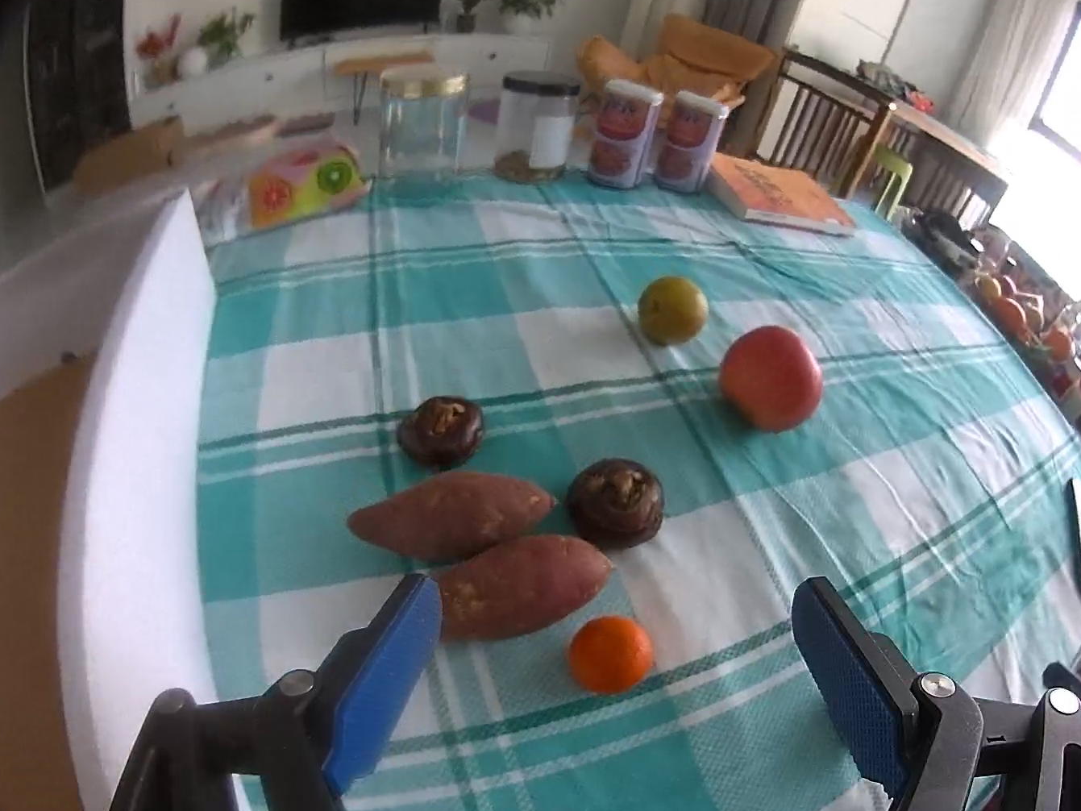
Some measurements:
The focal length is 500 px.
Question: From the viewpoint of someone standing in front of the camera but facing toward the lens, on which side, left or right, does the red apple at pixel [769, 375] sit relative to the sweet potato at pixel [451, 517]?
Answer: left

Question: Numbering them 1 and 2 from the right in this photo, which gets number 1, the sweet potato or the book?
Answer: the book

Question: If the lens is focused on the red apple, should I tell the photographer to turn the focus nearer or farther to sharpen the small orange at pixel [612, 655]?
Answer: nearer

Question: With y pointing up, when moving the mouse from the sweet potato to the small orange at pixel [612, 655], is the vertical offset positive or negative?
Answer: negative

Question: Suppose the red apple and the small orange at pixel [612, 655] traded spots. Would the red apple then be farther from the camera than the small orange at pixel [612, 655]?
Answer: no

